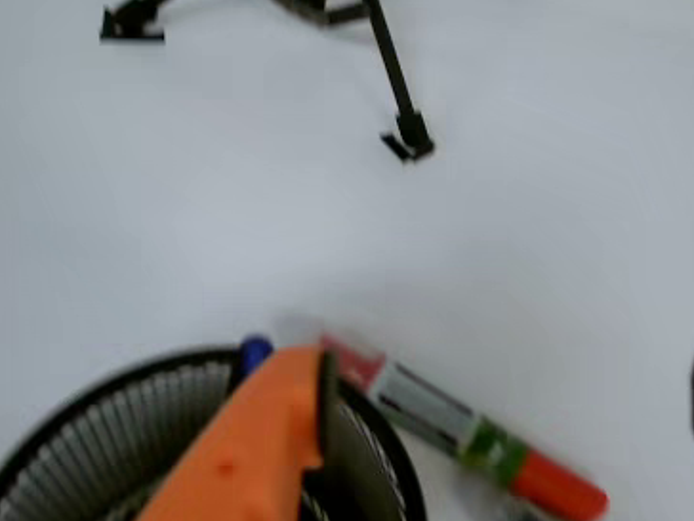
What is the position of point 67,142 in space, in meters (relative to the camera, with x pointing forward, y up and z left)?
(0.307, 0.055, 0.127)

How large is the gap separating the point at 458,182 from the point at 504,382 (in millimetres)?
107

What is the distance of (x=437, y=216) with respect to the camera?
31.5 cm

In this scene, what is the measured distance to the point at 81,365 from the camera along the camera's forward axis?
0.255 m

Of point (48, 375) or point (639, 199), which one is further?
point (639, 199)

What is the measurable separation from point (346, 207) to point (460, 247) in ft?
0.191

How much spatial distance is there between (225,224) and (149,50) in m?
0.118

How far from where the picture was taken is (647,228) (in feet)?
1.073

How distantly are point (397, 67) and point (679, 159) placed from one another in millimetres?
175

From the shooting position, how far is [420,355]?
27.5 cm

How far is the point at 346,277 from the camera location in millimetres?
290

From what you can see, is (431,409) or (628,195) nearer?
(431,409)

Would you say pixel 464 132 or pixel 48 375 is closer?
pixel 48 375

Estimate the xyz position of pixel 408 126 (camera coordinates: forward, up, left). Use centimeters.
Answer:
(32.8, 6.9, -3.2)

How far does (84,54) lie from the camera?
1.108ft

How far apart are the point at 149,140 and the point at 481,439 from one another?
203 millimetres

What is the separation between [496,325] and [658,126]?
7.12 inches

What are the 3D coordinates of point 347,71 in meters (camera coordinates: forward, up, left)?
(0.361, 0.107, 0.000)

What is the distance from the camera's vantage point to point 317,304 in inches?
11.09

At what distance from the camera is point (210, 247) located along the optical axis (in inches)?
11.41

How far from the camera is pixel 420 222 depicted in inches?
12.29
